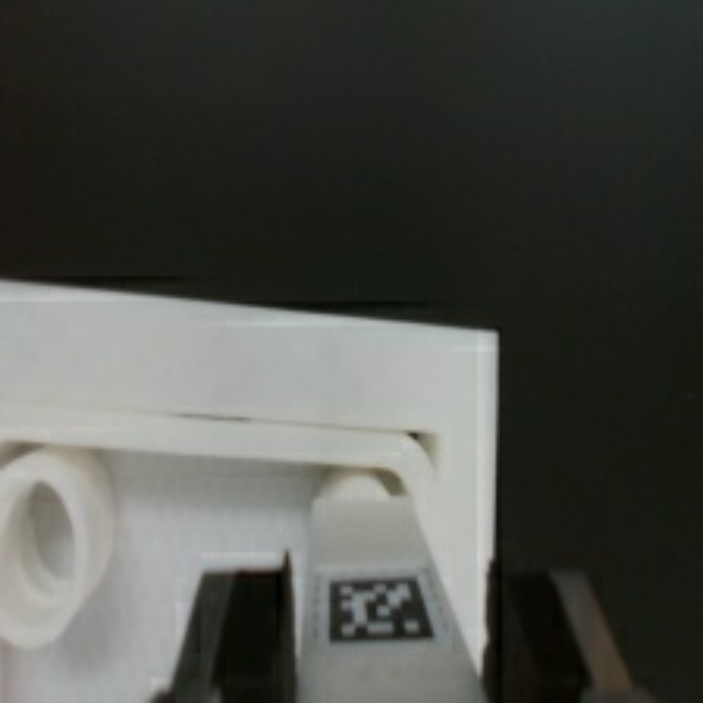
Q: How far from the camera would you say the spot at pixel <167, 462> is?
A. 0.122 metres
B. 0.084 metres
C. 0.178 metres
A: C
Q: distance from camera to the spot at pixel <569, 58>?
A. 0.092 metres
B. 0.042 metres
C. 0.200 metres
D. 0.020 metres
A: C
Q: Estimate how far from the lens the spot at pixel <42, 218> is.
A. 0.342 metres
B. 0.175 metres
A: B
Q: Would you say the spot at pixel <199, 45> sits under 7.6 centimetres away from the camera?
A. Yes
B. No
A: B
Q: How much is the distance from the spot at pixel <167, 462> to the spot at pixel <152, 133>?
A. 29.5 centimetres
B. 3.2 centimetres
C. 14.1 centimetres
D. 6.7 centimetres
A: D
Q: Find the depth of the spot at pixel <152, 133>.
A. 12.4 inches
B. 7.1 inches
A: B
